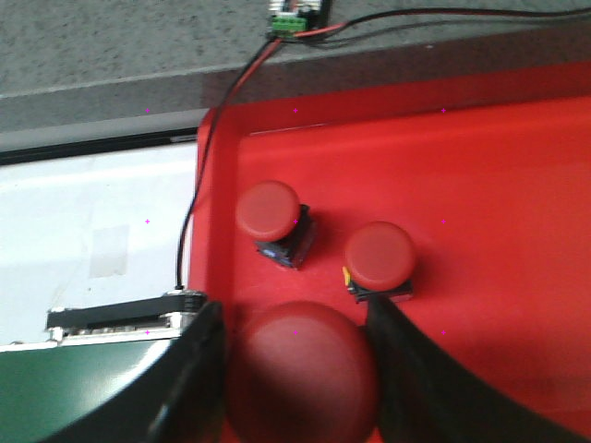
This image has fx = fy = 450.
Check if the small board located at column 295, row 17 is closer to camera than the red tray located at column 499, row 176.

Yes.

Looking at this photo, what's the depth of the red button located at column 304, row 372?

9.5 centimeters.

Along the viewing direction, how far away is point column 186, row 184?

Roughly 37.3 centimeters from the viewpoint.

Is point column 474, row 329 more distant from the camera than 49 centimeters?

No.

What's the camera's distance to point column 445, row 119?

That's 34.7 centimeters.

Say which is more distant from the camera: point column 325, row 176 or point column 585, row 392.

That would be point column 325, row 176.

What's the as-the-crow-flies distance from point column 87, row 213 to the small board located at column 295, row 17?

It comes to 23.2 centimeters.

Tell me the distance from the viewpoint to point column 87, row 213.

Looks like 37.8 centimeters.

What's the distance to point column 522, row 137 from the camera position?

It's roughly 33.3 centimeters from the lens.

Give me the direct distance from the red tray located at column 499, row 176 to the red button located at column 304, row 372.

roughly 27.7 centimeters

